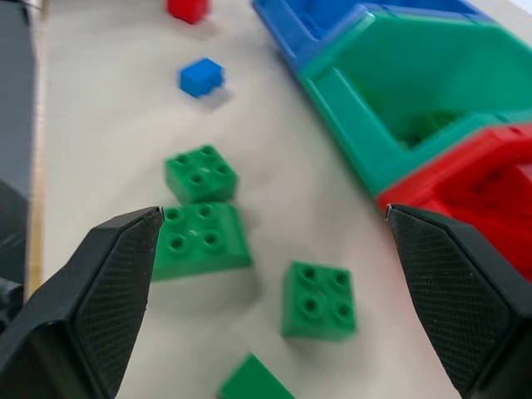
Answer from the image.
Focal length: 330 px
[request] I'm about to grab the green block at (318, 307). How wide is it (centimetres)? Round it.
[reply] Probably around 3 cm.
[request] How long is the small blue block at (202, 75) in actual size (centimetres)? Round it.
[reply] Somewhere around 4 cm.
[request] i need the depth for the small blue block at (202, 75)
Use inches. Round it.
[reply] About 10 in.
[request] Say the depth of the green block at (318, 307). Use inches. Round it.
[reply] About 6 in.
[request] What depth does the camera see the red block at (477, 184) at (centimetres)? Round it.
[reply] 19 cm from the camera.
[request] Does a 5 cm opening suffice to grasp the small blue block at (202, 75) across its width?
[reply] yes
